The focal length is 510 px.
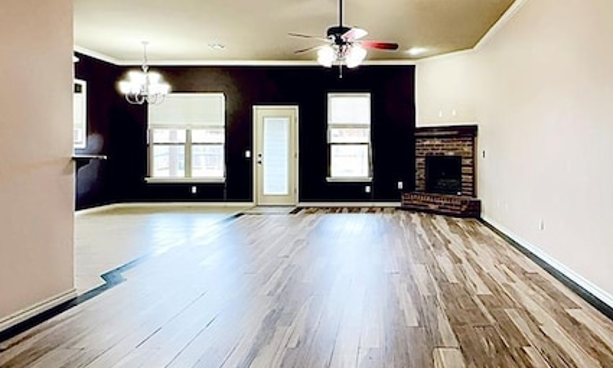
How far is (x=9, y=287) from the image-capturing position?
137 inches

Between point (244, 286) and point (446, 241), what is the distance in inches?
115

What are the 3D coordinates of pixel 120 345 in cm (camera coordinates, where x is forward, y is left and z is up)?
(314, 106, -92)

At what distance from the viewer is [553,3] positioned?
4.60 metres

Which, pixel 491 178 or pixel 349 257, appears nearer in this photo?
pixel 349 257

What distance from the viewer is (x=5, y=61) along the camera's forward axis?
337 cm

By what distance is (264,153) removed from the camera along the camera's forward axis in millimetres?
10566

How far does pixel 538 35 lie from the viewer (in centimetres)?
508

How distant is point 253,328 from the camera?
335 cm

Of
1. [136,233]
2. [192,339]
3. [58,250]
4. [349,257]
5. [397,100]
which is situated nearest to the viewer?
[192,339]

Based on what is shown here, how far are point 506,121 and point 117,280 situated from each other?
495cm

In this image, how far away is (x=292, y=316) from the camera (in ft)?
11.6

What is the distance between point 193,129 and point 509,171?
21.5 ft

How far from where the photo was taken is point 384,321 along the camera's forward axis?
133 inches

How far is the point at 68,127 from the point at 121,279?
144 cm

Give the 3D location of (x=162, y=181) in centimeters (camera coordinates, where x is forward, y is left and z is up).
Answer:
(1072, 289, 8)

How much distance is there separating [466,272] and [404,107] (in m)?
5.96

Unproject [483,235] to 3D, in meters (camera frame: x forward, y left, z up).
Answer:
(6.64, -2.36, -0.69)

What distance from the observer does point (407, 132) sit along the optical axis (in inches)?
398

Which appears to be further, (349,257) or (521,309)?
(349,257)

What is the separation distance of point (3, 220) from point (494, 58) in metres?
6.35

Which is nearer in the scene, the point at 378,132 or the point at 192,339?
the point at 192,339

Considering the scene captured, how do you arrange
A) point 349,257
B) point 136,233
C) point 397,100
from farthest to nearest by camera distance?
point 397,100, point 136,233, point 349,257
